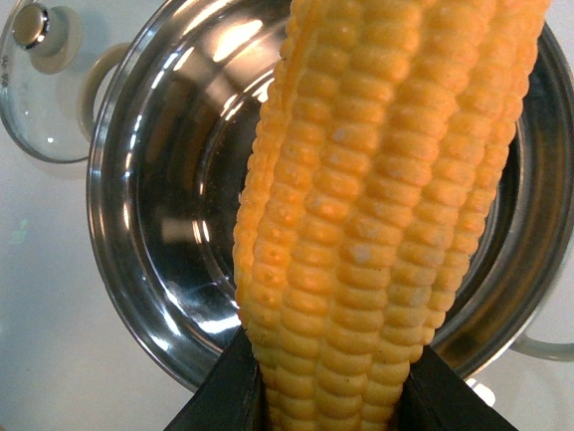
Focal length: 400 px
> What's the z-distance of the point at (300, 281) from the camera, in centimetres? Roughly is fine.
7 centimetres
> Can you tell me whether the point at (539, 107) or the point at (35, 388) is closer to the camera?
the point at (539, 107)
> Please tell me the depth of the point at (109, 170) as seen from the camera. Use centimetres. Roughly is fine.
22 centimetres
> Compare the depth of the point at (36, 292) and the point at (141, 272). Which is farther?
the point at (36, 292)
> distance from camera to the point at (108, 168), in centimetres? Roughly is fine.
22 centimetres
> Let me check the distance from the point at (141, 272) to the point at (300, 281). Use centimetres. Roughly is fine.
18 centimetres
